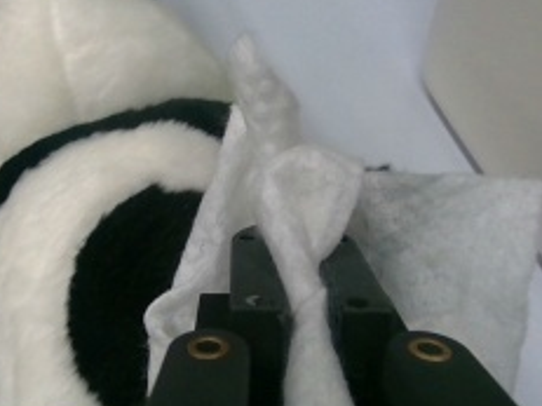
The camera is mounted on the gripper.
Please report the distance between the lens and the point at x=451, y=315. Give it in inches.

The camera is 4.4 in from the point at x=451, y=315.

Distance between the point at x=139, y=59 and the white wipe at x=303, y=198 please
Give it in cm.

Looks like 10.0 cm.

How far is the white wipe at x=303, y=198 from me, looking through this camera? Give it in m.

I'd say 0.103 m.

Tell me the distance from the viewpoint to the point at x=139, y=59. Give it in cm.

Close to 17.4 cm.

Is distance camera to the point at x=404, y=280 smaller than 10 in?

Yep.

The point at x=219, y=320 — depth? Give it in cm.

About 8.4 cm from the camera.

